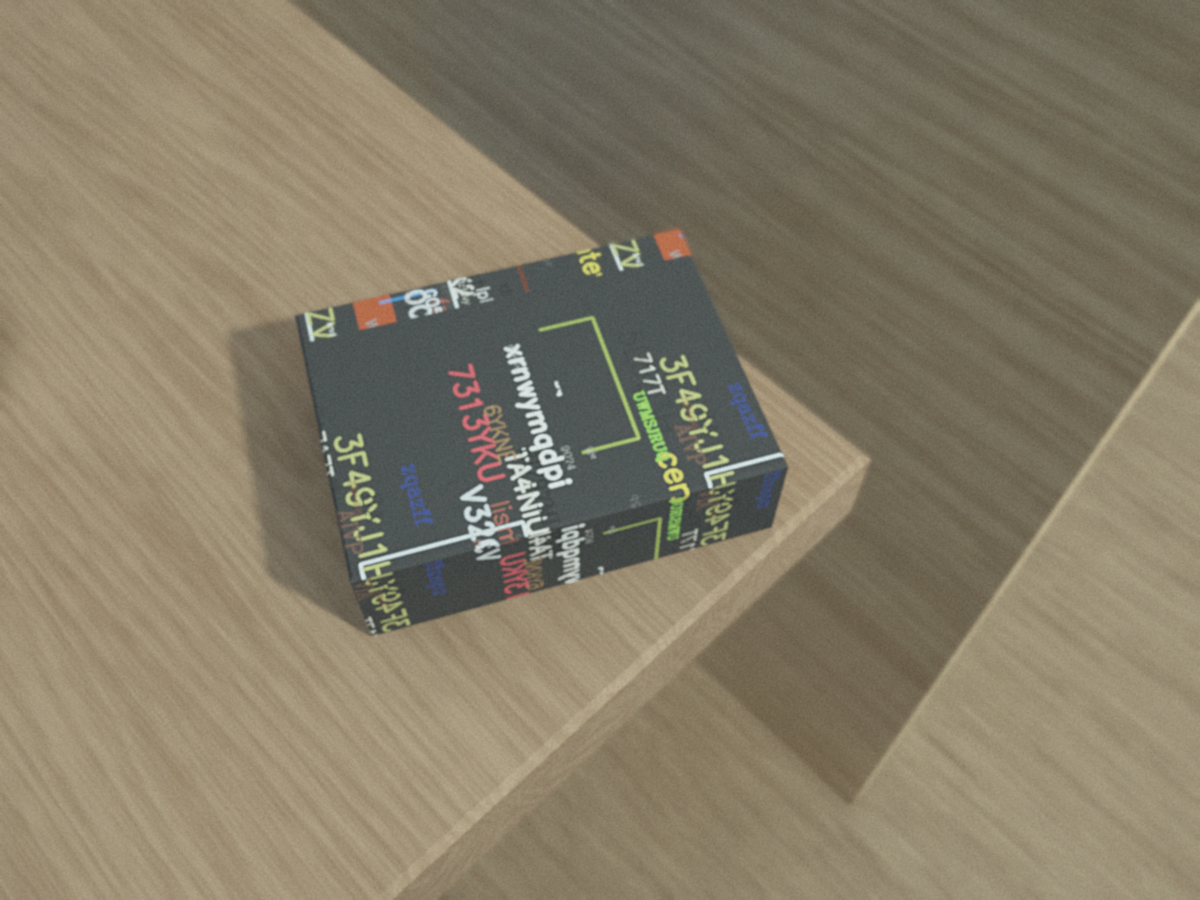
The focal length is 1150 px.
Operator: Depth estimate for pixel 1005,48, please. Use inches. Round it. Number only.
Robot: 19
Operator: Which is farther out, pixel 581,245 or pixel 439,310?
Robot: pixel 581,245
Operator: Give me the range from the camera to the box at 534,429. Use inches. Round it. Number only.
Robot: 10
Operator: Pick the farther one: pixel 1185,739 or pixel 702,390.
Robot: pixel 1185,739
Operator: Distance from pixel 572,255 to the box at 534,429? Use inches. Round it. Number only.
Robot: 2
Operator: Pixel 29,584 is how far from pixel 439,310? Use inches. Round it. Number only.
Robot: 4
